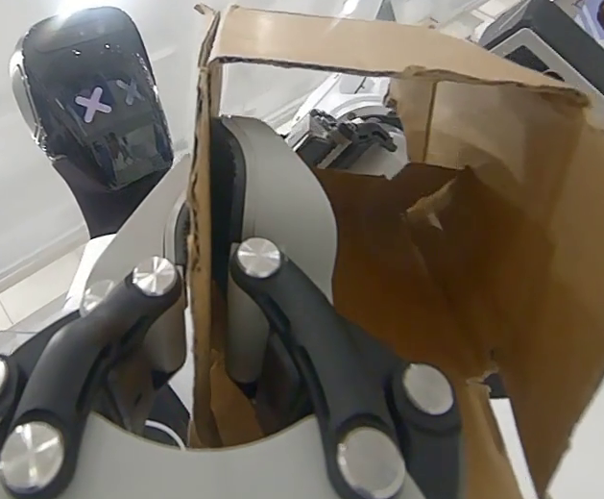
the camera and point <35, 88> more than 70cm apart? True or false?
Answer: False
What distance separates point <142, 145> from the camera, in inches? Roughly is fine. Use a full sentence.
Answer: Relative to the camera, point <142, 145> sits at a depth of 19in.
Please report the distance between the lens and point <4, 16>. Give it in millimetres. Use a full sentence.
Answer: The distance from the camera to point <4, 16> is 2945mm.
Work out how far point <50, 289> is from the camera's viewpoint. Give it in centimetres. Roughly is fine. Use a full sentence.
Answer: The camera sees point <50, 289> at a depth of 476cm.
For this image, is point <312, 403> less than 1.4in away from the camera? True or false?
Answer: False
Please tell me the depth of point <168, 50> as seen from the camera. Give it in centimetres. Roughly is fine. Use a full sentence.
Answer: Point <168, 50> appears at a camera distance of 407cm.
